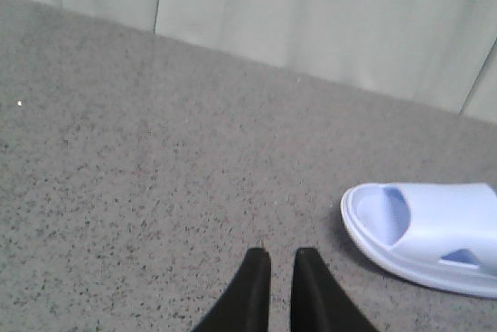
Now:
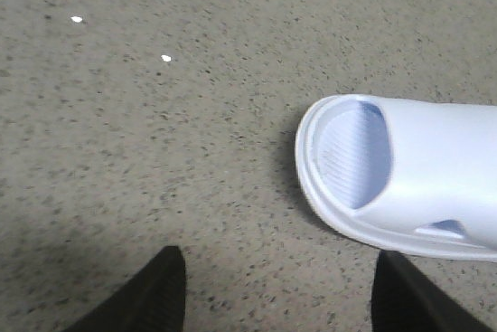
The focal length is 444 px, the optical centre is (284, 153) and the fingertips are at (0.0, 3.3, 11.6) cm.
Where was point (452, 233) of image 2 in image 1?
[470, 265]
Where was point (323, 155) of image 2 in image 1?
[361, 215]
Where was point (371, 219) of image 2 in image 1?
[404, 251]
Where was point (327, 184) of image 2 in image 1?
[368, 230]
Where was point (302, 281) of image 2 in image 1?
[360, 301]
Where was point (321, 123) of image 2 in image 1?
[356, 197]
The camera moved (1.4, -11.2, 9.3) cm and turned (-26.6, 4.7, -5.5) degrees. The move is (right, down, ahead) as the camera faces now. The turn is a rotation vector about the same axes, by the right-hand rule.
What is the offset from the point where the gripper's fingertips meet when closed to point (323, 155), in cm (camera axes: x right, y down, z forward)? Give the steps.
In image 1: (361, 215)
Lens distortion: small
Corrected for the turn = (361, 215) rotated by (26.6, -4.7, 5.5) degrees = (330, 10)
Shift in y = 10 - 155 = -145 px
Pixels from centre = 10 - 153 = -143 px
Depth = (focal length * move down - pixels from centre * move ahead) / shift = (444 * (-11.2) - (-143) * 9.3) / (-145) = (-4972.8 - (-1329.9)) / (-145) = -3642.9 / (-145) = 25.1 cm
Right of the camera = (x - centre x) * depth / focal length = (323 - 284) * 25.1 / 444 = 2.2 cm
Down from the camera = (y - centre y) * depth / focal length = (155 - 153) * 25.1 / 444 = 0.1 cm
From the fingertips = (right, down, depth) - fingertips = (2.2, 0.1, 25.1) - (0.0, 3.3, 11.6) = (2.2, -3.2, 13.5) cm
Between the fingers? no
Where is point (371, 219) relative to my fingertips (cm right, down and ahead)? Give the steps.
In image 1: (404, 251)
Lens distortion: small
Corrected for the turn = (404, 251) rotated by (26.6, -4.7, 5.5) degrees = (366, 51)
Shift in y = 51 - 219 = -168 px
Pixels from centre = 51 - 153 = -102 px
Depth = (focal length * move down - pixels from centre * move ahead) / shift = (444 * (-11.2) - (-102) * 9.3) / (-168) = (-4972.8 - (-948.6)) / (-168) = -4024.2 / (-168) = 24.0 cm
Right of the camera = (x - centre x) * depth / focal length = (371 - 284) * 24.0 / 444 = 4.7 cm
Down from the camera = (y - centre y) * depth / focal length = (219 - 153) * 24.0 / 444 = 3.6 cm
From the fingertips = (right, down, depth) - fingertips = (4.7, 3.6, 24.0) - (0.0, 3.3, 11.6) = (4.7, 0.3, 12.4) cm
Between the fingers? no
